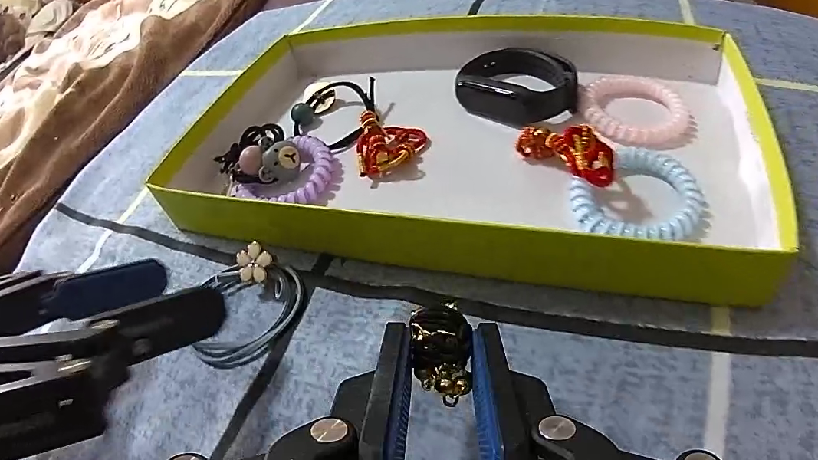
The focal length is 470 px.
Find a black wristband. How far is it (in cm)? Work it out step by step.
Location: (514, 86)
Opposite edges: (454, 87), (578, 87)
Span in pixels = 578 - 454 = 124 px
True span ≈ 6.1 cm
Distance from the camera = focal length · true span / span in pixels = 470 · 6.1 / 124 = 23.1 cm
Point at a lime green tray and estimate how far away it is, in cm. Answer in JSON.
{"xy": [479, 247], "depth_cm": 15.4}
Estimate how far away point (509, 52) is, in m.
0.249
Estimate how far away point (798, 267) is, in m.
0.141
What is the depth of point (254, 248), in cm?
18.1
